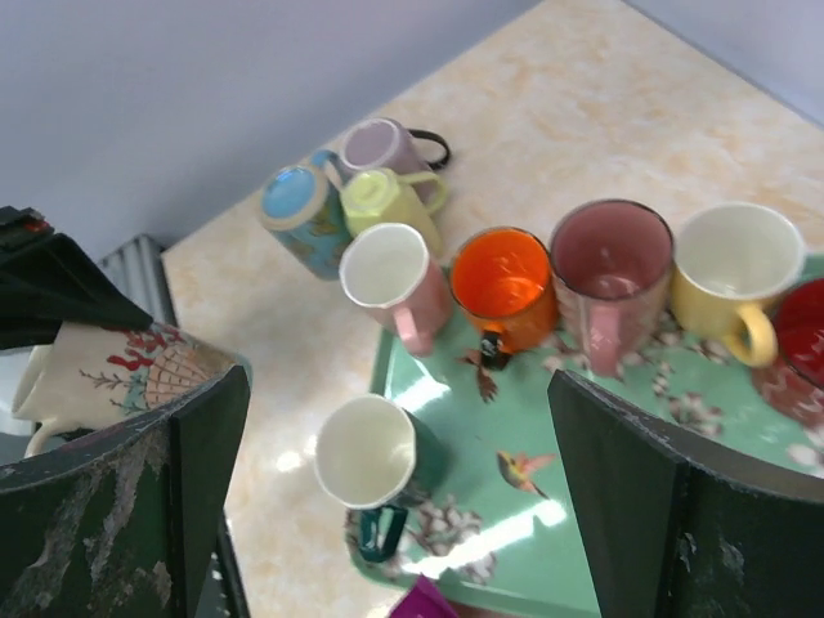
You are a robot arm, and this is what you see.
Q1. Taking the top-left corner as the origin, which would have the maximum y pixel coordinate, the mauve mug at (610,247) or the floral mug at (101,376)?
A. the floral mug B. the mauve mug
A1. A.

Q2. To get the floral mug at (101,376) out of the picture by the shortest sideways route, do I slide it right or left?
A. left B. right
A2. A.

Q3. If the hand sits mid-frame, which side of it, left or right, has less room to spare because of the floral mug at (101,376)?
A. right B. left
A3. B.

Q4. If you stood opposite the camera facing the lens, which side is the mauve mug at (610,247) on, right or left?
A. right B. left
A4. B.

